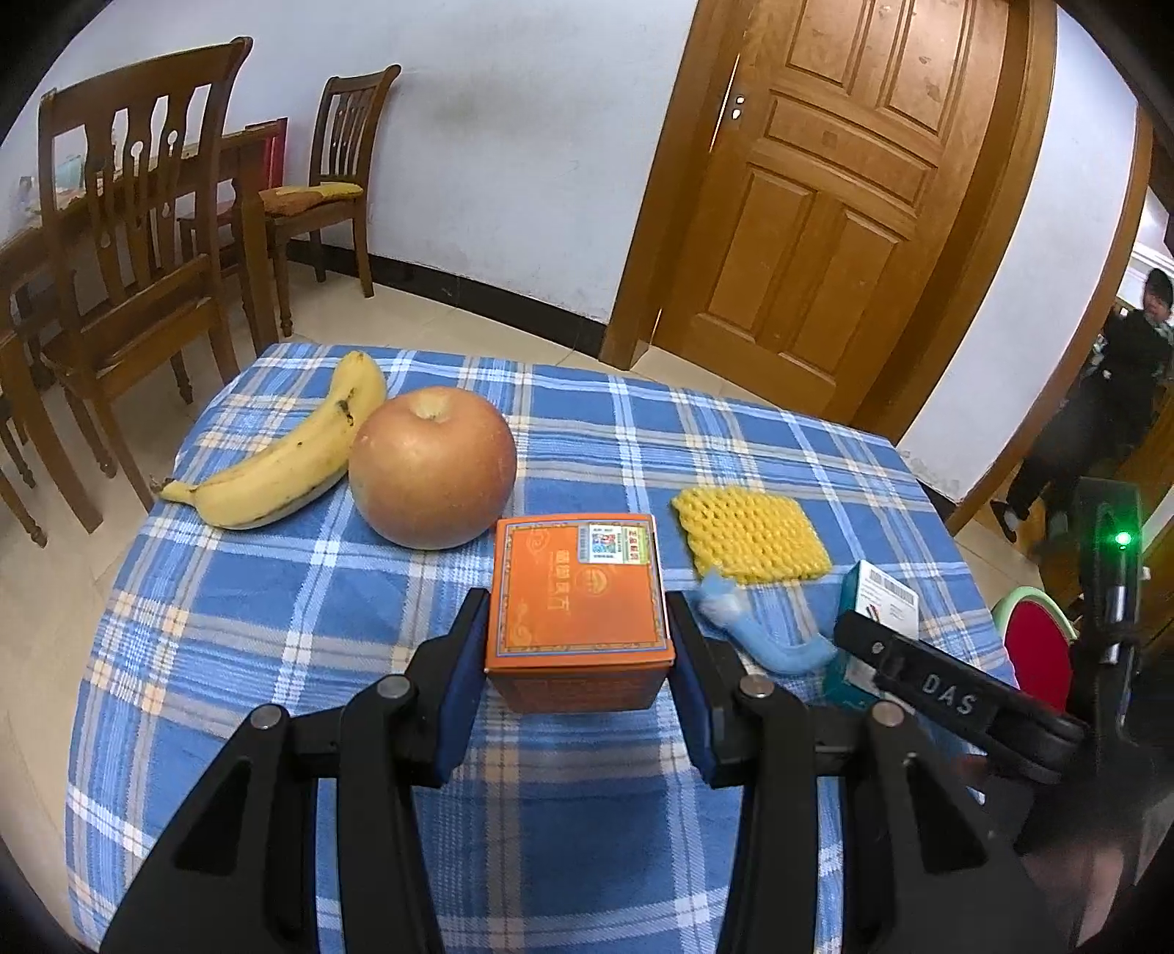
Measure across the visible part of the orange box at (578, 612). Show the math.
Real size ≈ 4.2 cm
Edges: (490, 615), (664, 610)
Apparent size = √((664 − 490)² + (615 − 610)²) = 174 px
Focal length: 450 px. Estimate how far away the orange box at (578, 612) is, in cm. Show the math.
Distance from the camera = focal length × real size / apparent size = 450 × 4.2 / 174 = 10.9 cm
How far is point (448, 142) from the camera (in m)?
1.115
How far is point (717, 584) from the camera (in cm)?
19.7
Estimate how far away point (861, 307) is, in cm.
114.8
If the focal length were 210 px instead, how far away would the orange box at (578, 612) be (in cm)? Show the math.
Distance from the camera = focal length × real size / apparent size = 210 × 4.2 / 174 = 5.1 cm
